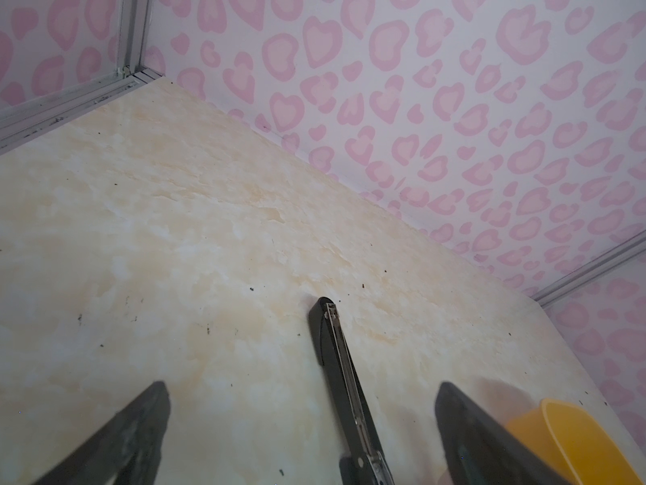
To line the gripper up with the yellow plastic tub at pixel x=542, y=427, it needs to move 0.285 m right.
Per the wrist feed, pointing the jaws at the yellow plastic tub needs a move down.
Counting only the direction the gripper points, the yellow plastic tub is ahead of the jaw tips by 0.126 m.
